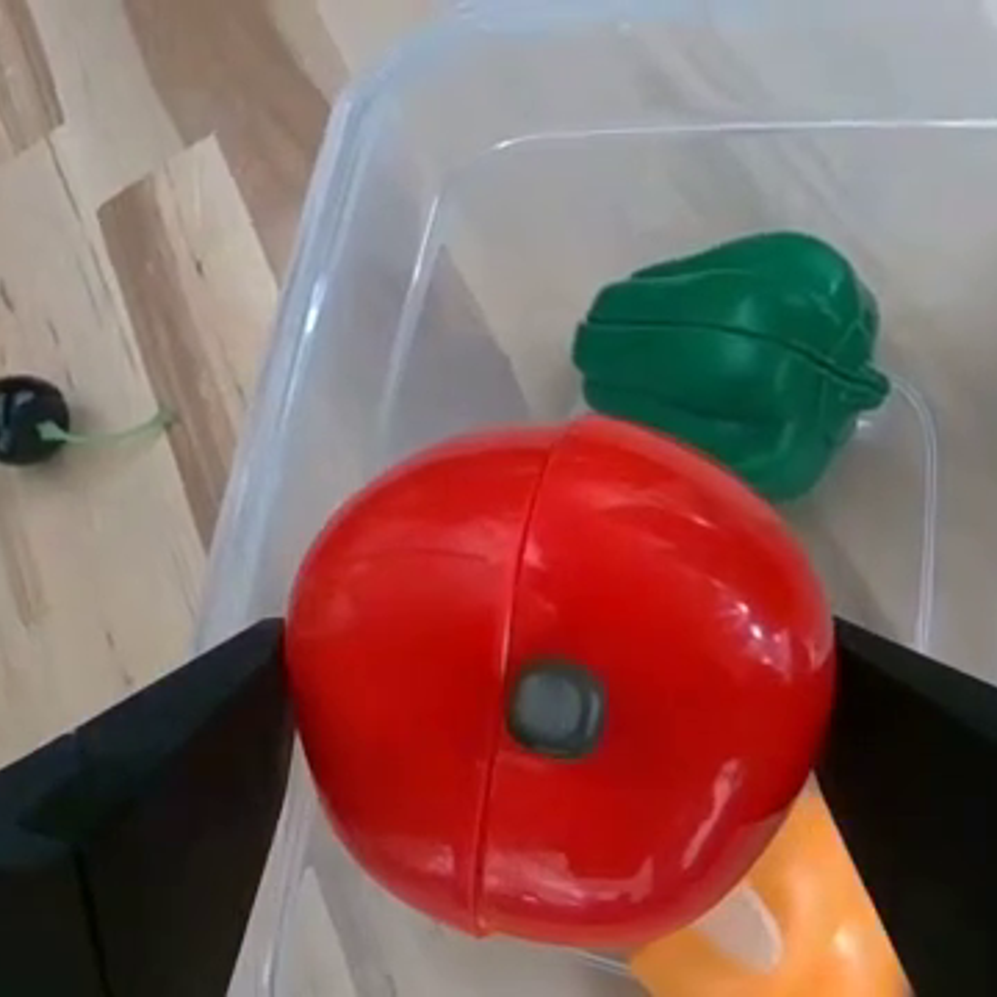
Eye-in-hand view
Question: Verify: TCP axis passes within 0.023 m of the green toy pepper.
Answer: No.

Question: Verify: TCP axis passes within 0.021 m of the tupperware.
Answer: No.

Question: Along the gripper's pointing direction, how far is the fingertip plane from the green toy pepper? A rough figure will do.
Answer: About 0.06 m.

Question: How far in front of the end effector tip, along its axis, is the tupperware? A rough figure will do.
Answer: About 0.15 m.

